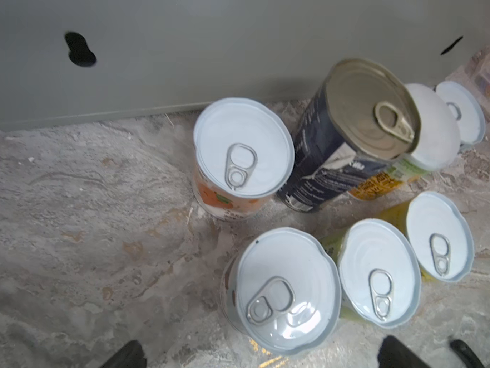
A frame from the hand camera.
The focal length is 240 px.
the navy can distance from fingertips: 134 millimetres
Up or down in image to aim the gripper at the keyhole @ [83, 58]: up
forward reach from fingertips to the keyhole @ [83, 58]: 120 millimetres
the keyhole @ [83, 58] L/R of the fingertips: left
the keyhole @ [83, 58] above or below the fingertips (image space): above
